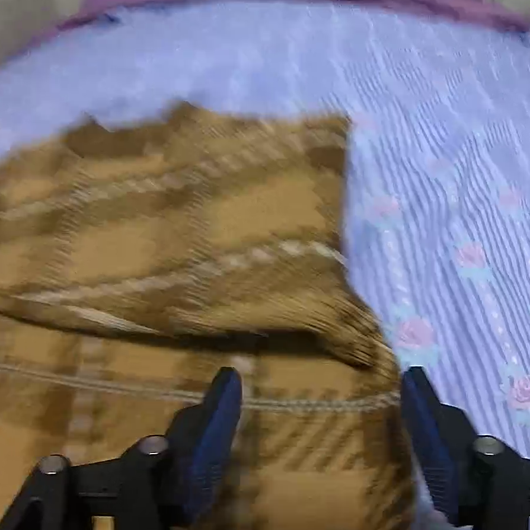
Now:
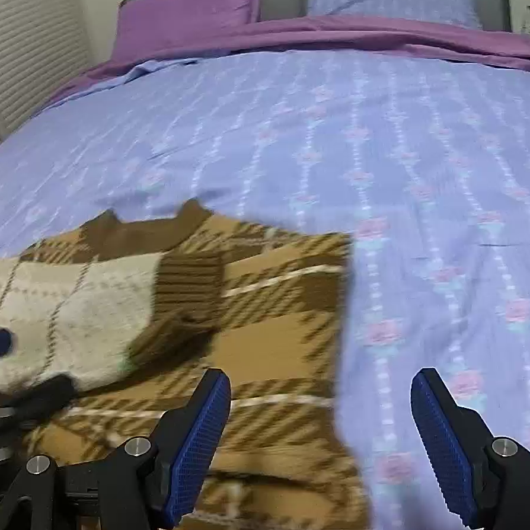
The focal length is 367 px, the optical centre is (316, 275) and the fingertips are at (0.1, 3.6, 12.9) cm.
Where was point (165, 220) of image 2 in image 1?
[152, 121]
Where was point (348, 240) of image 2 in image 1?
[347, 120]
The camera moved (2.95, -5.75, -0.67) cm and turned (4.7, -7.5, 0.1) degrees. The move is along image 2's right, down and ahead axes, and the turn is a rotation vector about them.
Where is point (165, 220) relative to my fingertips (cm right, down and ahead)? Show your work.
Match in image 1: (152, 121)
Lens distortion: too large to triangulate
Estimated depth ≈ 29.0 cm
Right of the camera ≈ -12.8 cm
Down from the camera ≈ -4.7 cm
From the fingertips = (right, down, depth) − fingertips = (-12.8, -4.7, 29.0) − (0.1, 3.6, 12.9) = (-12.9, -8.3, 16.1) cm
Between the fingers? no
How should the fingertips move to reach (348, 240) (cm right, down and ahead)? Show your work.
Match in image 1: (347, 120)
Lens distortion: too large to triangulate
Estimated depth ≈ 22.8 cm
Right of the camera = (x − centre x) × depth ÷ focal length = (348 − 316) × 22.8 ÷ 367 = 2.0 cm
Down from the camera = (y − centre y) × depth ÷ focal length = (240 − 275) × 22.8 ÷ 367 = -2.2 cm
From the fingertips = (right, down, depth) − fingertips = (2.0, -2.2, 22.8) − (0.1, 3.6, 12.9) = (1.9, -5.8, 9.9) cm
Between the fingers? no
